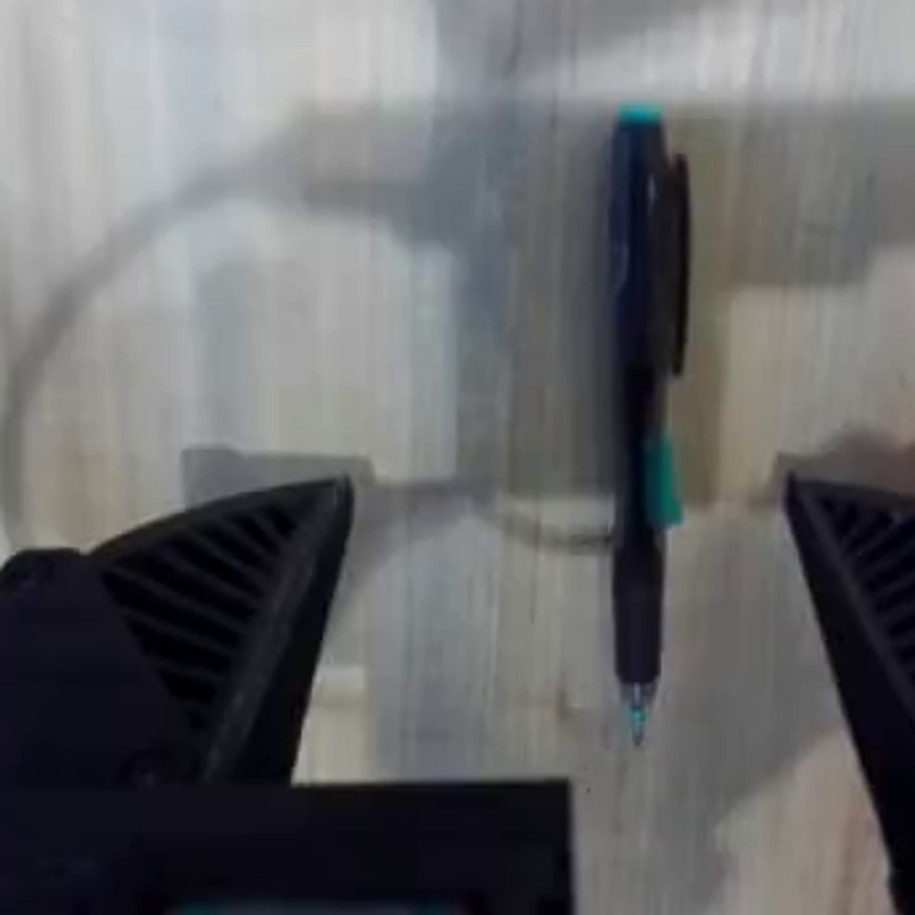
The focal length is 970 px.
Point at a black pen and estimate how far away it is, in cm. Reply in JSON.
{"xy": [641, 416], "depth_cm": 21.1}
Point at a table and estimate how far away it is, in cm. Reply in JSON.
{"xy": [96, 278], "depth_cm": 21.3}
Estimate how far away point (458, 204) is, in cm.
20.6
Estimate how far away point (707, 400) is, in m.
0.22
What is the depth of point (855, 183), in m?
0.20
